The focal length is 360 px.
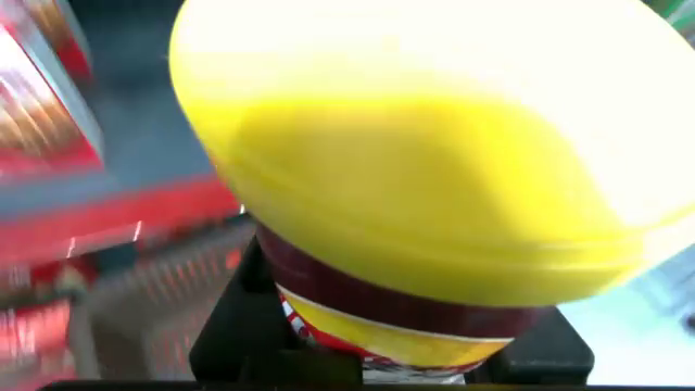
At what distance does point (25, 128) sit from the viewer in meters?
0.293

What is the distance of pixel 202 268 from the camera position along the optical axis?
14.97 inches

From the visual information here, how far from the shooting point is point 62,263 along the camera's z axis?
0.342 metres

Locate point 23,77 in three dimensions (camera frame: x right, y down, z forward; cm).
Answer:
(-23.7, -8.9, 26.3)

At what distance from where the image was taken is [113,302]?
34.9 cm

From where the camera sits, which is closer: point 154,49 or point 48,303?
point 48,303

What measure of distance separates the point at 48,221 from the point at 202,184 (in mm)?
135

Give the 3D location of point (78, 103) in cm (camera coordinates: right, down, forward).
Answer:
(-23.6, -8.3, 31.5)

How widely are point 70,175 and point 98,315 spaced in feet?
0.449

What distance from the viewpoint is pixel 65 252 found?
34.1 centimetres

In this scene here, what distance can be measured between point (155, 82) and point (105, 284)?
237mm

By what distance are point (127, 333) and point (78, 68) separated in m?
0.300

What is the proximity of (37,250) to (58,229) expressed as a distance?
0.090 feet

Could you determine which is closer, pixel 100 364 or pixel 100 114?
pixel 100 364

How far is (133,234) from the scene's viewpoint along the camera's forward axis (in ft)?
1.167

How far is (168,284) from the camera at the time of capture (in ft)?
1.215

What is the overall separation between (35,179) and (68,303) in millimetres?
120

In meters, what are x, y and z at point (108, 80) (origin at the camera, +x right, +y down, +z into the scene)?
(-0.275, -0.136, 0.413)

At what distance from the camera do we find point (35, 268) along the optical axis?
1.103ft

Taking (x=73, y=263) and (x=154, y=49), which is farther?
(x=154, y=49)

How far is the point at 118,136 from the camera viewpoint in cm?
37.6
